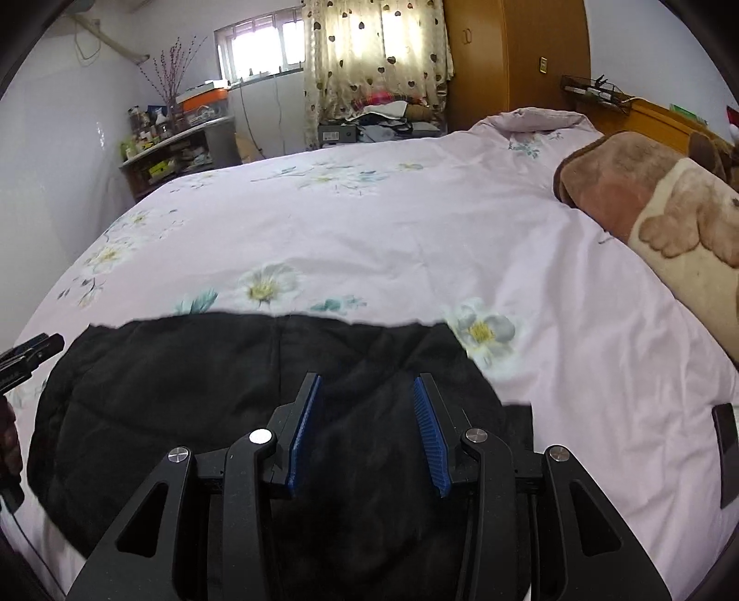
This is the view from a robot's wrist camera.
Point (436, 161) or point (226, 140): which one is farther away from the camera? point (226, 140)
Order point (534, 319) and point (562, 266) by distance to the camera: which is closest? point (534, 319)
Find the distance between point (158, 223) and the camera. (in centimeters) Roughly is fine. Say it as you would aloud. fifty-four centimetres
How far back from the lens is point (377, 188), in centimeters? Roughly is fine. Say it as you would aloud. fifty-four centimetres
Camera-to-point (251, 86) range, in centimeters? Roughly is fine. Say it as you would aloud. one hundred twenty-two centimetres
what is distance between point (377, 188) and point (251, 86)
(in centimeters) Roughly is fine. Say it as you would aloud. one hundred fifty centimetres
